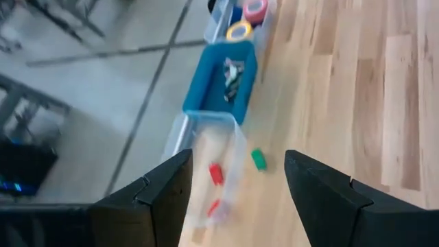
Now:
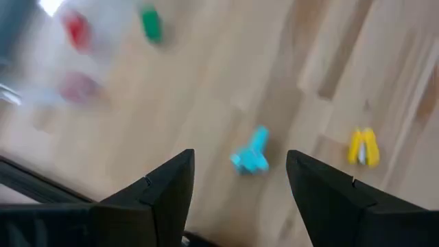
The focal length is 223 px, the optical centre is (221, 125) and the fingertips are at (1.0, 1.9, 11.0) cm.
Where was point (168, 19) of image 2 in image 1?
[268, 152]
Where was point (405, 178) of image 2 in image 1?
out of view
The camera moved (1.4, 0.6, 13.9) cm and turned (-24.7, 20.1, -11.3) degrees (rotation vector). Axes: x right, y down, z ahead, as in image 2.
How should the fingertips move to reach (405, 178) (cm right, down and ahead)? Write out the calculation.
Match in image 1: out of view, so can't triangulate
Depth by eye ≈ 24.4 cm
Right of the camera ≈ 20.5 cm
Down from the camera ≈ 5.8 cm
Offset = (right, down, depth) - fingertips = (20.5, 5.8, 24.4) - (1.0, 1.9, 11.0) = (19.5, 3.9, 13.4) cm
Would closing now pinch that exact spot? no
